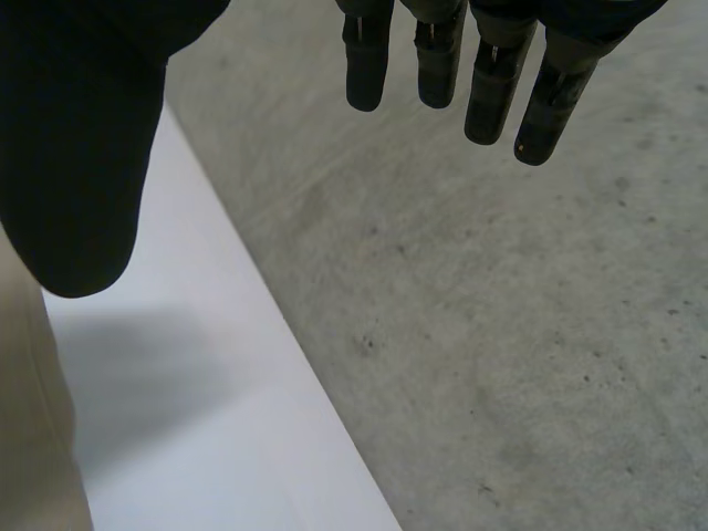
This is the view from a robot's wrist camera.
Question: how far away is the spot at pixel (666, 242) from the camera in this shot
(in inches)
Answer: It's roughly 17 inches from the lens.

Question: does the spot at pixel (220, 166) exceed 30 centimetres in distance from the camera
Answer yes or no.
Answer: Yes

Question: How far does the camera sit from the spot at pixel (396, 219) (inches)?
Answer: Somewhere near 20 inches.

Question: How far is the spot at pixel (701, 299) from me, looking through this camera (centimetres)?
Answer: Somewhere near 43 centimetres.

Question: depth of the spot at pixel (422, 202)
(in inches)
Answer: Maybe 20 inches.

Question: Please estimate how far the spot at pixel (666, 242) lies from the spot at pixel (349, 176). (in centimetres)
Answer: Looks like 35 centimetres.

